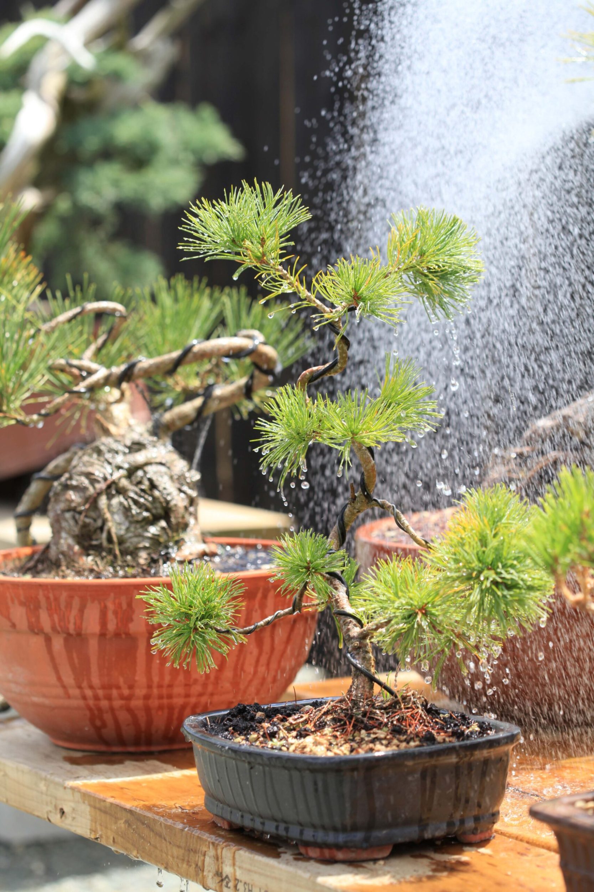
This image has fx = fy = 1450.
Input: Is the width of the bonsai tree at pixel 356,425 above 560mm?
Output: No.
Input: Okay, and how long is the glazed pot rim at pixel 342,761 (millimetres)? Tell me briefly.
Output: 202mm end to end.
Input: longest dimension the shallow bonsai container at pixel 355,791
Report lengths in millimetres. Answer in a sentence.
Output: It comes to about 184mm.
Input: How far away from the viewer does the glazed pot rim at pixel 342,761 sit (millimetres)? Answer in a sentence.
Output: The camera is 862mm from the glazed pot rim at pixel 342,761.
